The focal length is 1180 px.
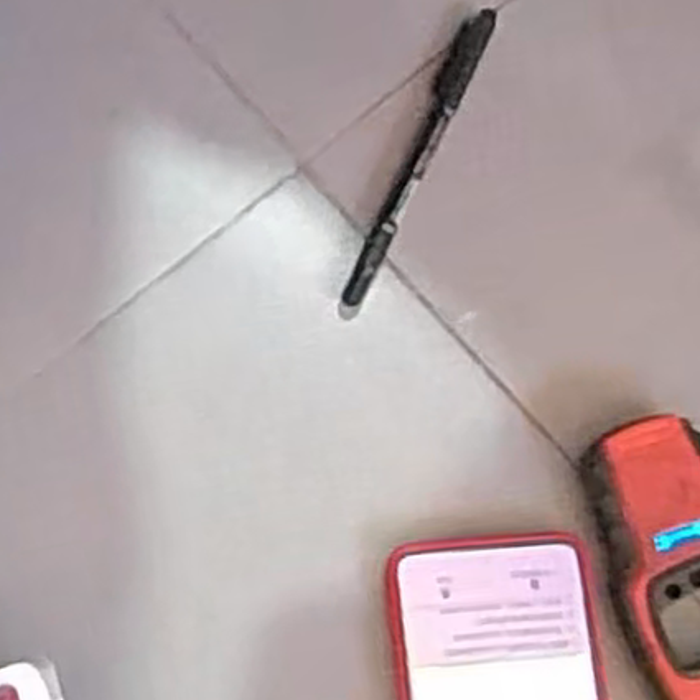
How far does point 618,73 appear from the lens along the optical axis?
52.6 cm

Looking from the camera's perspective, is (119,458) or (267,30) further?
(267,30)

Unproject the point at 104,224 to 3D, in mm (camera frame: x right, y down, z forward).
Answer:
(-103, -52, 492)

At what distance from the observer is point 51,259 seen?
1.584ft

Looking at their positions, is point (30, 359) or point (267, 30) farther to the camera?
point (267, 30)

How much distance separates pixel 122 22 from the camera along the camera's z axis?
0.518 m

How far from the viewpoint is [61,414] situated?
0.466 m

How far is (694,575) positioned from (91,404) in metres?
0.242

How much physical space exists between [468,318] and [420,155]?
70 millimetres

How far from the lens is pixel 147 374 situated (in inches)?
18.79

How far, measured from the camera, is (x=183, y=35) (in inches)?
20.41

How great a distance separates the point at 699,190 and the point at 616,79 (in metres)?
0.059

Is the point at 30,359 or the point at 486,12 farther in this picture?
the point at 486,12

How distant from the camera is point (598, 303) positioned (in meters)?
0.494

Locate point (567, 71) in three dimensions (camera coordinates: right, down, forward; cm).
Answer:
(9.0, -11.6, 52.0)

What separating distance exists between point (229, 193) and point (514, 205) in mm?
118

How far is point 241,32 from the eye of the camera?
520 mm

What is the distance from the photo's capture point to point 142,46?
516mm

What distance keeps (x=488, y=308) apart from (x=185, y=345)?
12.4cm

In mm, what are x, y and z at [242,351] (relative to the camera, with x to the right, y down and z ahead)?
(-44, 1, 482)

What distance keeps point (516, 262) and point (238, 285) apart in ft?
0.375
